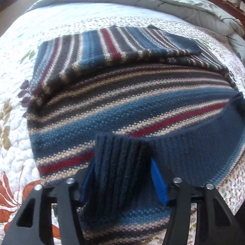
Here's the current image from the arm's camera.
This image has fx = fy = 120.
Depth estimate for point (121, 147), please. Report lengths in inches. A rough figure will do. 4
Estimate the camera's range to the striped knit sweater seen at (124, 105). Report lengths in inches. A rough figure will do. 6
Who's closer to the camera, point (165, 130) or point (92, 167)? point (92, 167)
I want to know how far point (84, 46) is from the camera. Report lengths in inches. A rough figure will do. 7
What's the distance from my viewpoint to point (150, 97), in inches? A rough figure will do. 6
